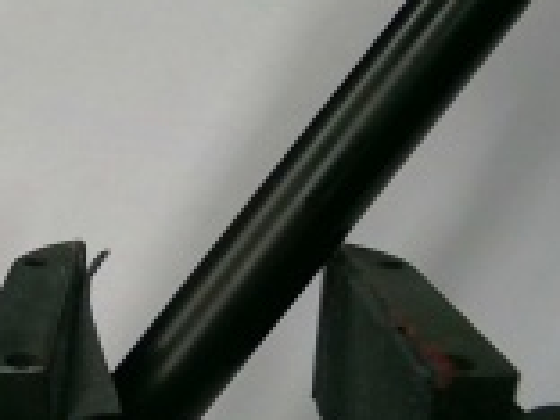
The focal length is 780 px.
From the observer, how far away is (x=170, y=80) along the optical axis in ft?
0.882

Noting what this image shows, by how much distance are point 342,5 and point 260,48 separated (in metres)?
0.028

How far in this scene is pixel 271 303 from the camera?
0.302 feet

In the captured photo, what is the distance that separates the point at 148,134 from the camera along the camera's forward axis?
0.828ft

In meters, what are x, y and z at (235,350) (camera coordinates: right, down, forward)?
(-0.005, 0.016, 0.091)

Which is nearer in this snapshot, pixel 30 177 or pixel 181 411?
pixel 181 411

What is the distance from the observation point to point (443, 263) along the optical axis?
0.174 m

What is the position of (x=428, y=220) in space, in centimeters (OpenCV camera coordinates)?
(3.2, 0.3, 18.4)

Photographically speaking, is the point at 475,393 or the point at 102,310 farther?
the point at 102,310

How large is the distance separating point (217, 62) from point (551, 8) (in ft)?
0.328

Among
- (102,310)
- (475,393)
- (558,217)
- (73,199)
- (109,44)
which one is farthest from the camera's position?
(109,44)

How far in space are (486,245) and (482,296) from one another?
0.51 inches

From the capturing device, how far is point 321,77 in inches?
9.30

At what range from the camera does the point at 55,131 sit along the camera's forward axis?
28.0 cm

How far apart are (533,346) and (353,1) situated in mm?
137

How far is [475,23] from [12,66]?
27.7 centimetres

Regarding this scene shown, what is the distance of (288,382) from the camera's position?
6.61 inches

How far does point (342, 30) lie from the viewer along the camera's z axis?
0.247 meters

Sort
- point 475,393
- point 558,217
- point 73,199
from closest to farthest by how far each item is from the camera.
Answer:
point 475,393 < point 558,217 < point 73,199

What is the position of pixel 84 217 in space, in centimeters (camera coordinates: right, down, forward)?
(-6.1, 0.2, 23.6)

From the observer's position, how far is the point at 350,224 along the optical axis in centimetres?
9.6

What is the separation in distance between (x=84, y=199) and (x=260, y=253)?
0.535 ft
